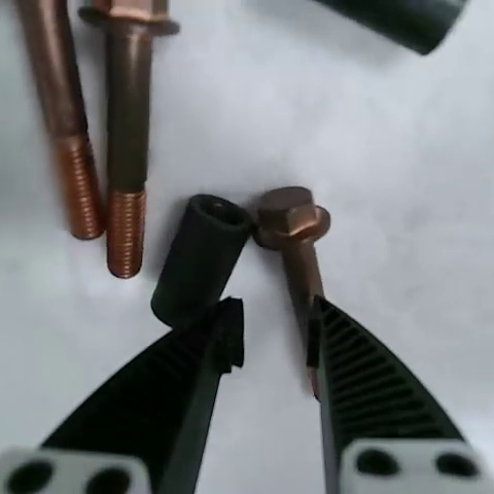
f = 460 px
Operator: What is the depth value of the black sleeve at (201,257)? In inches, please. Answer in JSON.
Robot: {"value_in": 4.9}
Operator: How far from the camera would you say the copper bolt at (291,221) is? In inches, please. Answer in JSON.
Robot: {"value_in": 5.0}
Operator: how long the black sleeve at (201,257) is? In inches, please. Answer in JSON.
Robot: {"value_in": 1.6}
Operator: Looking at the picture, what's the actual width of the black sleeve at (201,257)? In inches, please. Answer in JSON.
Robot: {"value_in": 0.7}
